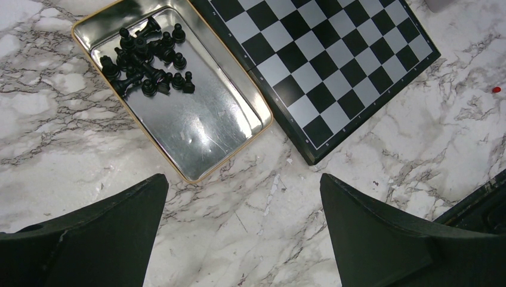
**What's the forward offset of the metal tin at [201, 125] from the fingertips along the tool axis?**
13.6cm

**how far r the fingers from the board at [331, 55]**
26.5cm

**Is the gripper currently to the right of the metal tin, so that it must move left? (Y/N)**
Y

